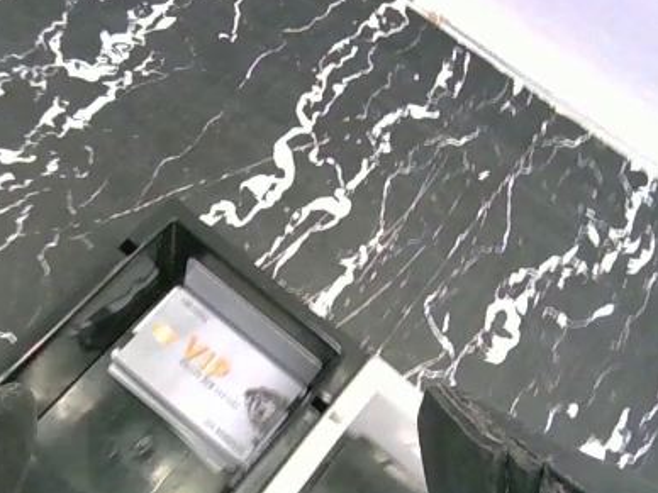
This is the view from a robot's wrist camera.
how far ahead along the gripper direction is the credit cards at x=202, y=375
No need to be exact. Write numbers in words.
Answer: Twelve centimetres.
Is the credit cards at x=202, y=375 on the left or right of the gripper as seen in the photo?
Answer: Left.
